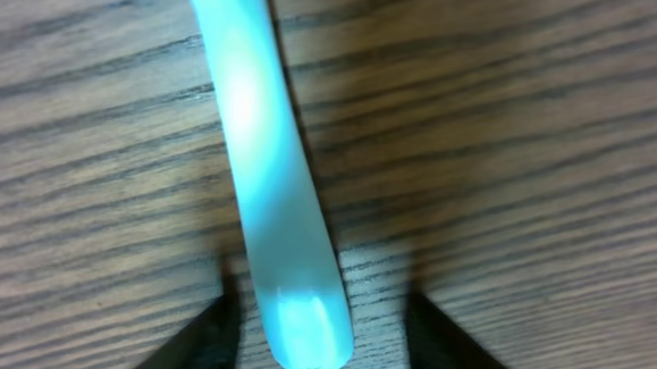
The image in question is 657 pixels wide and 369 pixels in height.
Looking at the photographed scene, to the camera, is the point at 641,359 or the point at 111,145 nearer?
the point at 111,145

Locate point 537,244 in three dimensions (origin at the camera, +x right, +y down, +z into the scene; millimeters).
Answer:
(49, 14, 89)

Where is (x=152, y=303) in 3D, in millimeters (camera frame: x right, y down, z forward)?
(-45, 31, 94)

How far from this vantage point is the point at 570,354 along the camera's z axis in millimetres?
106

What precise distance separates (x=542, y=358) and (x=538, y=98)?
7.7cm

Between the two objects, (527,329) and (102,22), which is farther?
(527,329)

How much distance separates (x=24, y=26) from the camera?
6.3 centimetres

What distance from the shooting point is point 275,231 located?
7.7 centimetres

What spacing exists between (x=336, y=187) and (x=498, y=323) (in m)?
0.060

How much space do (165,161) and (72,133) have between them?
1.9cm

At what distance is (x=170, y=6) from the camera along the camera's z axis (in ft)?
0.206

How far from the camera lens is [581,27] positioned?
0.067 metres

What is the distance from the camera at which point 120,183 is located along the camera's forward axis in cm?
7.8

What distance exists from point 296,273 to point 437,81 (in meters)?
0.049

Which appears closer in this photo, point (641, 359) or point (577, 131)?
point (577, 131)

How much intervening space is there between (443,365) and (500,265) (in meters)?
0.035

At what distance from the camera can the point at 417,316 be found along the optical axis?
81 millimetres

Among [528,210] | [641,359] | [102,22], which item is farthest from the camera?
[641,359]

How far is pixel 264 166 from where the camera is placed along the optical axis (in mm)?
71

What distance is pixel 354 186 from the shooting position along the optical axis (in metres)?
0.080

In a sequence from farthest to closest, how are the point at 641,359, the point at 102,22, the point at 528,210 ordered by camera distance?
the point at 641,359, the point at 528,210, the point at 102,22

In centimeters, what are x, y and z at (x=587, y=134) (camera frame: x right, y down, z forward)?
(5.3, -1.0, 7.6)

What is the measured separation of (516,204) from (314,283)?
0.048 metres
